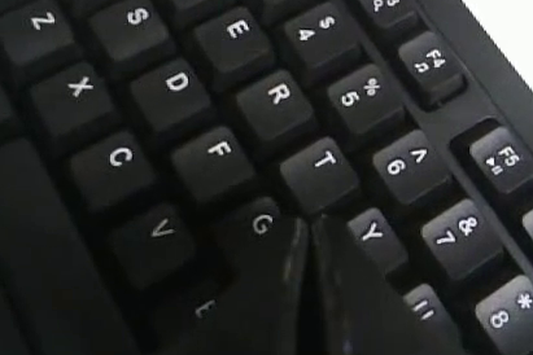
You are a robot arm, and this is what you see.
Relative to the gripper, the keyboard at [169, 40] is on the left.
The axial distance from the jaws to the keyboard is 4.4 centimeters.
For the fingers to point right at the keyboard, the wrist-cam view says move up.
